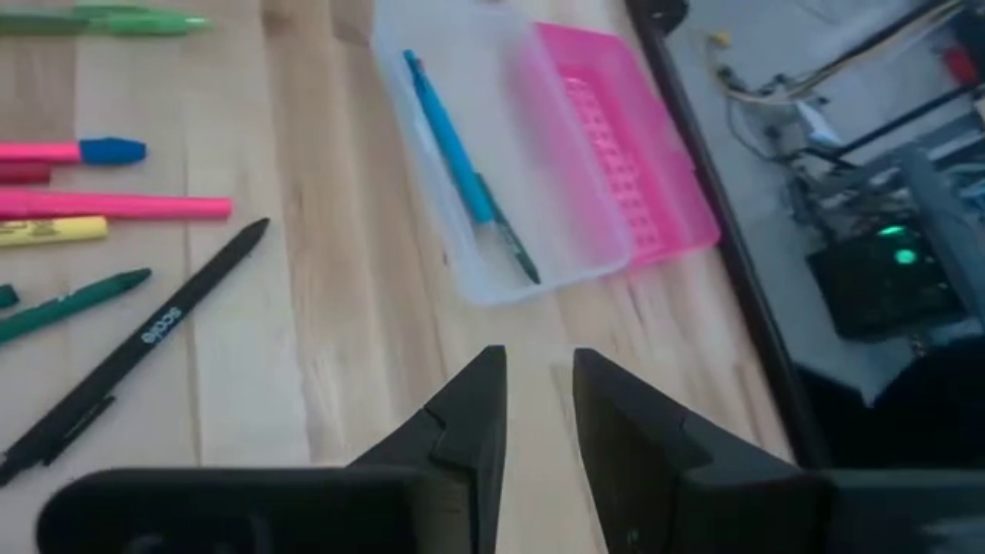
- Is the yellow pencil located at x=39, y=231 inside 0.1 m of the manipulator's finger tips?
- no
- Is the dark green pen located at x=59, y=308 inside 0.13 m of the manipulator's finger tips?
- no
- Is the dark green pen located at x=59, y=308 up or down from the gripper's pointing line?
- down
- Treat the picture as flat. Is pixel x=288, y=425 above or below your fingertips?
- below
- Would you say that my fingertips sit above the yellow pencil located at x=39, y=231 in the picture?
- no
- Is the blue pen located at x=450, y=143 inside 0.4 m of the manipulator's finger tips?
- yes
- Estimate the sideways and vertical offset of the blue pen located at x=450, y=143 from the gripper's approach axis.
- left 0.041 m and up 0.024 m
